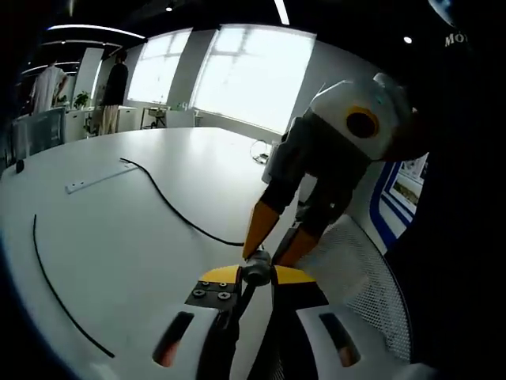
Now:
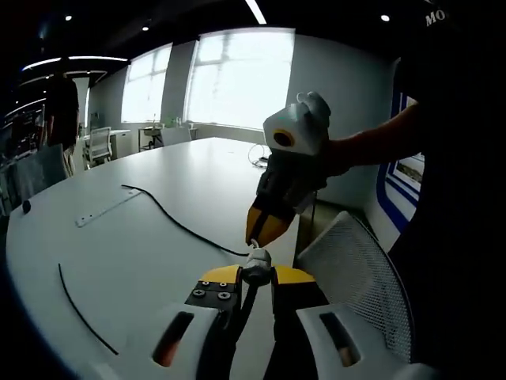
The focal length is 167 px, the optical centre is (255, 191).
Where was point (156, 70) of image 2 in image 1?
[171, 52]
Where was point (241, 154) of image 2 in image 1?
[243, 148]
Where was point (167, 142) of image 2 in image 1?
[170, 125]
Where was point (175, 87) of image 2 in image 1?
[187, 72]
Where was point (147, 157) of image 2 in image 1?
[148, 136]
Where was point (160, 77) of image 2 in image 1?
[173, 60]
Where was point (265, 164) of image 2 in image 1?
[265, 160]
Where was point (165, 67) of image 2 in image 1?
[181, 51]
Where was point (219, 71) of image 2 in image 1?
[233, 63]
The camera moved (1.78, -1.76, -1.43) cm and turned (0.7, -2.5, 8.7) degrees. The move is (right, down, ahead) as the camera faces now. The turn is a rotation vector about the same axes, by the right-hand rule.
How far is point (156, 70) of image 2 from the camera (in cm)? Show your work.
In image 1: (171, 52)
Lens distortion: too large to triangulate
Depth by eye ≈ 243.0 cm
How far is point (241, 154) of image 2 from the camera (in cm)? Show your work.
In image 1: (243, 148)
Lens distortion: small
With the camera's turn undone = (243, 148) rotated by (-0.7, 2.5, -8.7) degrees = (244, 152)
Disparity in x = 244 − 241 = 3 px, too small to triangulate
Depth by eye ≈ 132.9 cm
